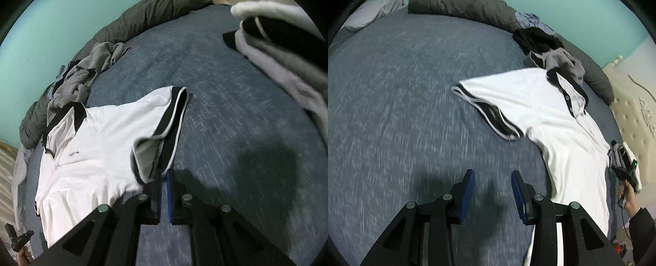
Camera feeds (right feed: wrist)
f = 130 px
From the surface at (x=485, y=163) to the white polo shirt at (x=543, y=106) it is 8.3 inches.
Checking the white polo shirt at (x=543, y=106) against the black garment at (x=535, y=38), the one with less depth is the white polo shirt.
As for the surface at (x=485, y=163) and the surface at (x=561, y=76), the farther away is the surface at (x=561, y=76).
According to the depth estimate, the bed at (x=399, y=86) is 6.5 inches from the camera.
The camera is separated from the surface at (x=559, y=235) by 6.7 inches.
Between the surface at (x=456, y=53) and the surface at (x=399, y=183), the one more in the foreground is the surface at (x=399, y=183).
